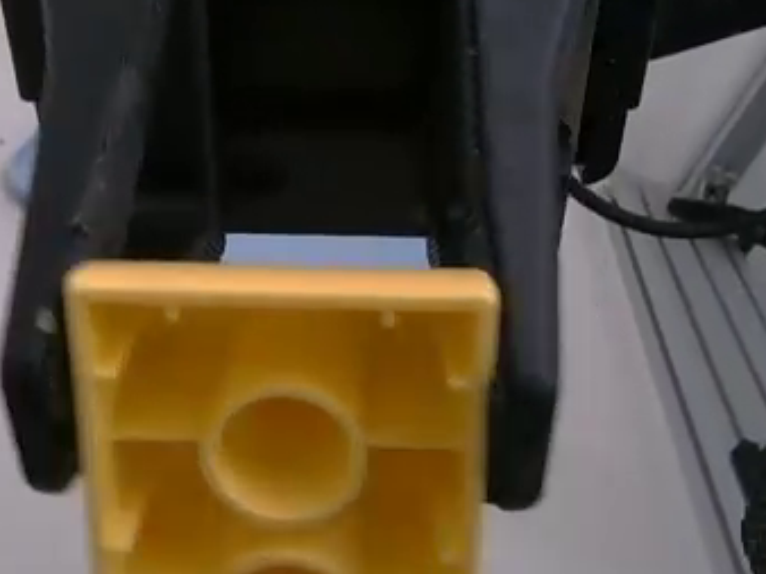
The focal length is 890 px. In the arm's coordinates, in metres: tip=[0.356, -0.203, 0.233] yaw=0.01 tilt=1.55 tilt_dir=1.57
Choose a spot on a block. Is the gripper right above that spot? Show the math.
Block: pixel (286, 488)
Where the gripper would land: (329, 491)
Error right in the picture ≈ -0.011 m
Error up in the picture ≈ -0.021 m
Picture right, in the arm's axes = (cos(yaw), sin(yaw)) = (cos(0.01), sin(0.01)) = (1.000, 0.010)
Picture up, in the arm's axes = (-sin(yaw), cos(yaw)) = (-0.010, 1.000)
Move = error right · picture right + error up · picture up = -0.011 · (1.000, 0.010) + (-0.021) · (-0.010, 1.000) = (-0.011, -0.021) m
New position = tip + move = (0.356, -0.203) + (-0.011, -0.021) = (0.345, -0.224) m
Length of the move = √((-0.011)² + (-0.021)²) = 0.024 m
Lined up (within 0.02 m)? 0.024 ≥ 0.02, so no
